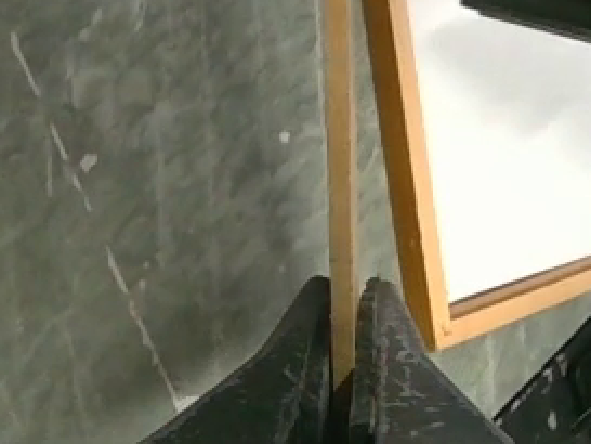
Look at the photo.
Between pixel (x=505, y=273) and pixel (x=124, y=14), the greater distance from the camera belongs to pixel (x=505, y=273).
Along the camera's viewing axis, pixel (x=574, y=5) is 0.439 m out.
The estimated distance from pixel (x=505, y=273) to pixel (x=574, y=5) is 0.217 m.
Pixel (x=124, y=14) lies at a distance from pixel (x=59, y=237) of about 0.107 m.
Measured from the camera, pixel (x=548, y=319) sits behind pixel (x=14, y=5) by 0.230 m.
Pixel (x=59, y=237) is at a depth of 0.413 m.
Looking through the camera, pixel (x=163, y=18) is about 0.449 m away.
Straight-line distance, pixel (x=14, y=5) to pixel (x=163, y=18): 0.072 m.
